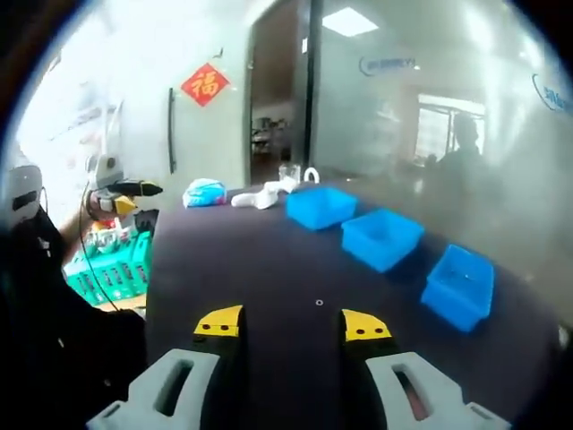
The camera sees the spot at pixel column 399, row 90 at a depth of 0.444 metres.
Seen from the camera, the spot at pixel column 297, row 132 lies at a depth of 0.873 metres.
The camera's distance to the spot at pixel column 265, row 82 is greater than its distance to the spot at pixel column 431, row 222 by 0.740 metres.
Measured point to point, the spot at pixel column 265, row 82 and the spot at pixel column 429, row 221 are 1.498 metres apart.
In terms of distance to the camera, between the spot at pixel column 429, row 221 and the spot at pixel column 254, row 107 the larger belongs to the spot at pixel column 254, row 107.
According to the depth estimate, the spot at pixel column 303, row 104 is 0.785 metres from the camera.
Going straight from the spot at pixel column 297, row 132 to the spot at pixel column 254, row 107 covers 0.932 metres.
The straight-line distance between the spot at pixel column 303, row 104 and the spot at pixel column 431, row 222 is 0.746 metres.
